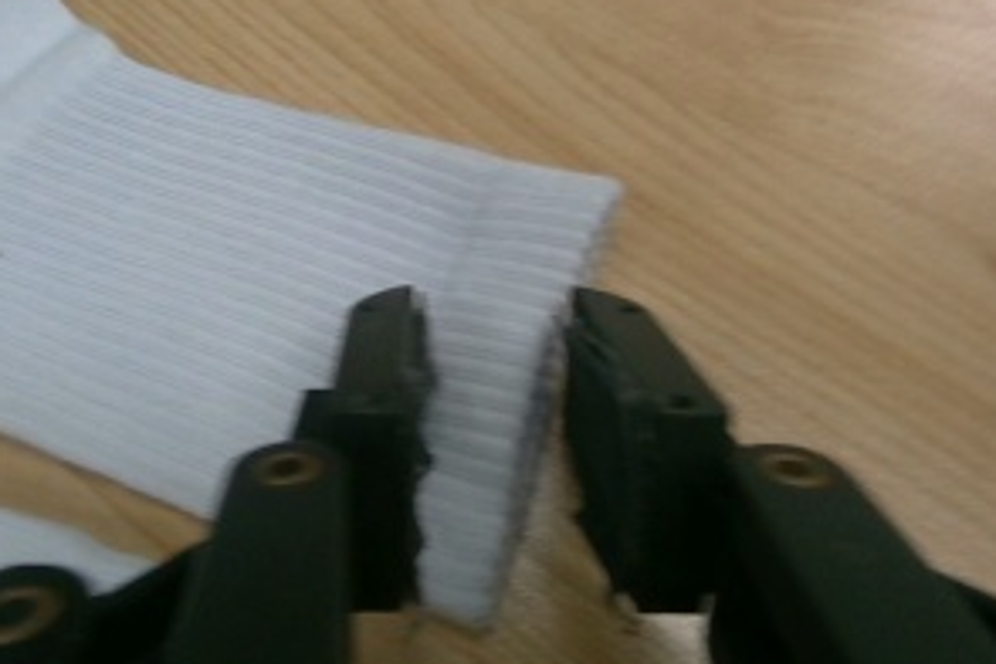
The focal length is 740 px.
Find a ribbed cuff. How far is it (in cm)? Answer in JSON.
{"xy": [194, 215], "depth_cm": 13.0}
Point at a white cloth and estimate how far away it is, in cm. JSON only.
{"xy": [49, 242], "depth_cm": 13.0}
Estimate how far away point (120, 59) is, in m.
0.146
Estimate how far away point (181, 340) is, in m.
0.121
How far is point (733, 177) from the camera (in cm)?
12.8
